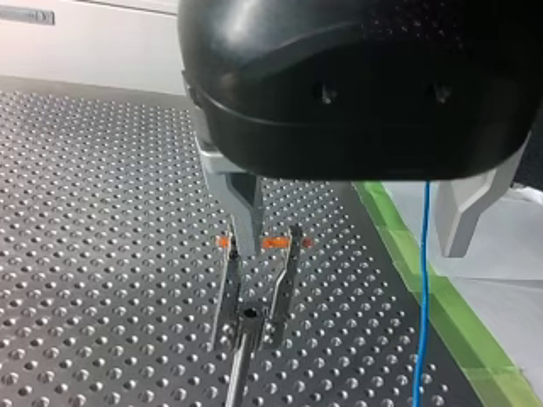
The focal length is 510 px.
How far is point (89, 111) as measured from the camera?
2.345ft

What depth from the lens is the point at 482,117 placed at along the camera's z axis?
81 millimetres

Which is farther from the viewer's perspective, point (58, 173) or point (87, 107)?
point (87, 107)

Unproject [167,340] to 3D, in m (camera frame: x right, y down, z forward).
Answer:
(-0.074, 0.098, 0.374)

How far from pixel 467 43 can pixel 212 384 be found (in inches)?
12.40

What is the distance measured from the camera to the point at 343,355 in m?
0.385

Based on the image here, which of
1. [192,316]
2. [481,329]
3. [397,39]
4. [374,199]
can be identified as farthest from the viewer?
[374,199]

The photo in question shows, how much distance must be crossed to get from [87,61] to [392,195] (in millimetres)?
738

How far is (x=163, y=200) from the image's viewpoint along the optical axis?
0.542 metres

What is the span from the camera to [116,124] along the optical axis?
69.0cm

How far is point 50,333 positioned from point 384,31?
359mm

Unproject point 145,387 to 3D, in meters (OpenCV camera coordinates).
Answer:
(-0.081, 0.118, 0.336)

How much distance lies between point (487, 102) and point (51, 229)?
0.453 metres

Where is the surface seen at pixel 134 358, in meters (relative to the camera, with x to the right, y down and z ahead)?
(-0.092, 0.105, 0.356)

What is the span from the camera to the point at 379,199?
0.627 metres

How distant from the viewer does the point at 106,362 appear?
349 mm

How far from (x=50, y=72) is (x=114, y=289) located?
818 millimetres

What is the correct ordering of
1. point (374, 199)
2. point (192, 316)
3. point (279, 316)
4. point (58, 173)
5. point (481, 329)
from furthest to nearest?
point (374, 199), point (58, 173), point (481, 329), point (192, 316), point (279, 316)

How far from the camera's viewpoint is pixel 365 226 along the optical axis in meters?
0.561

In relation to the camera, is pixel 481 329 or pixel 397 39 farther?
pixel 481 329

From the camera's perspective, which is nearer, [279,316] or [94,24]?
[279,316]

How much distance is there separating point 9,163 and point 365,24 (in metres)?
0.561

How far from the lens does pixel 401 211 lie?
0.612 meters
